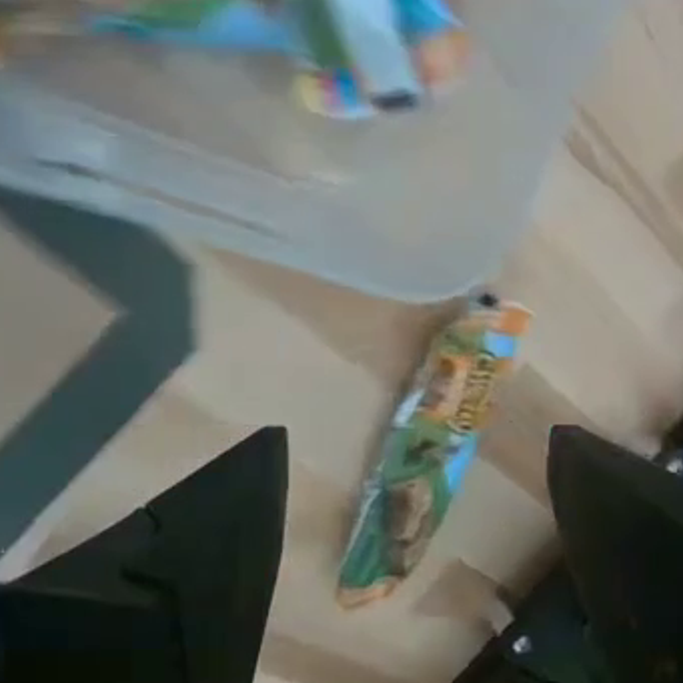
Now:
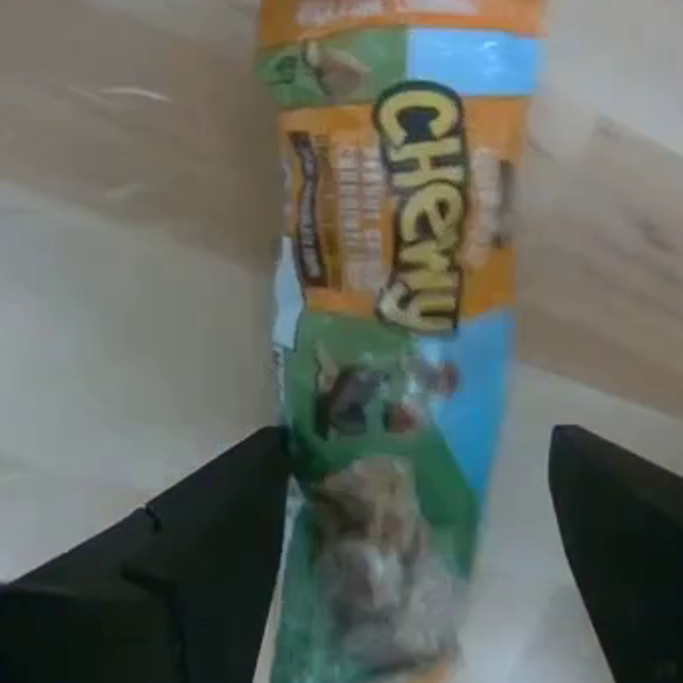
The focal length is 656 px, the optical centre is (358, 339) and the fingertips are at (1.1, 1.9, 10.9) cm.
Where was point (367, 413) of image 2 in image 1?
[422, 458]
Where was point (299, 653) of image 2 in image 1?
[363, 558]
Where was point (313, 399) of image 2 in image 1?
[406, 449]
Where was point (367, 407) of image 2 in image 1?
[423, 456]
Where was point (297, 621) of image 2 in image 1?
[363, 545]
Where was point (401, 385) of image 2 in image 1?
[439, 450]
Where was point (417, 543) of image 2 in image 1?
[426, 516]
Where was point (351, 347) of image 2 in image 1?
[430, 433]
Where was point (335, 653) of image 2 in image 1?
[381, 559]
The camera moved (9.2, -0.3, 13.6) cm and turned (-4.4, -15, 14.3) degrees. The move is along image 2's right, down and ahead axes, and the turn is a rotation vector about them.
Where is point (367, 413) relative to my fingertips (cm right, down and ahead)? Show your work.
In image 1: (422, 458)
Lens distortion: small
Corrected for the turn = (422, 458) rotated by (4.4, 15, -14.3) degrees = (624, 370)
Shift in x = 624 − 367 = 257 px
Pixels from centre = 624 − 358 = 266 px
Depth = (focal length × move right − pixels from centre × move ahead) / shift = (656 × 9.2 − 266 × 13.6) / 257 = (6035.2 − 3617.6) / 257 = 2417.6 / 257 = 9.4 cm
Right of the camera = (x − centre x) × depth / focal length = (367 − 358) × 9.4 / 656 = 0.1 cm
Down from the camera = (y − centre y) × depth / focal length = (413 − 339) × 9.4 / 656 = 1.1 cm
Offset = (right, down, depth) − fingertips = (0.1, 1.1, 9.4) − (1.1, 1.9, 10.9) = (-1.0, -0.8, -1.5) cm
Would closing now pinch that exact spot? maybe
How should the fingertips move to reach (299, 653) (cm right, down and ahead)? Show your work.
In image 1: (363, 558)
Lens distortion: small
Corrected for the turn = (363, 558) rotated by (4.4, 15, -14.3) degrees = (585, 483)
Shift in x = 585 − 299 = 286 px
Pixels from centre = 585 − 358 = 227 px
Depth = (focal length × move right − pixels from centre × move ahead) / shift = (656 × 9.2 − 227 × 13.6) / 286 = (6035.2 − 3087.2) / 286 = 2948 / 286 = 10.3 cm
Right of the camera = (x − centre x) × depth / focal length = (299 − 358) × 10.3 / 656 = -0.9 cm
Down from the camera = (y − centre y) × depth / focal length = (653 − 339) × 10.3 / 656 = 4.9 cm
Offset = (right, down, depth) − fingertips = (-0.9, 4.9, 10.3) − (1.1, 1.9, 10.9) = (-2.0, 3.0, -0.6) cm
Would closing now pinch that exact spot? no
